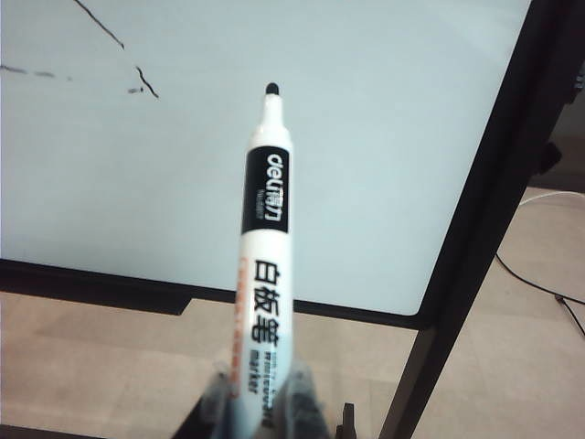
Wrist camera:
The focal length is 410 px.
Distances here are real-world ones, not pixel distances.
What is the Euclidean distance between pixel column 307, row 116 and pixel column 140, row 165? A rough figure will do. Reply in plain English. My estimate is 14 centimeters.
Which one is closer to the lens, pixel column 212, row 229 or pixel column 21, row 297, in this image? Reply in plain English. Pixel column 212, row 229.
Depth of pixel column 33, row 257 from the viewer? A rough figure will do. Reply in plain English. Maybe 41 centimeters.
With pixel column 140, row 165 as zero, what's the depth of pixel column 303, row 340? A rough figure will do. Reply in plain English. The gap is 92 centimeters.
When you look at this picture and think about how far things are from the camera, which would you say is nearer, pixel column 463, row 36 or pixel column 307, row 116? Reply in plain English. The closer one is pixel column 463, row 36.
Let me check the distance from pixel column 21, row 297 to pixel column 212, row 229. A rough figure will do. Reply in plain English. 125 centimeters
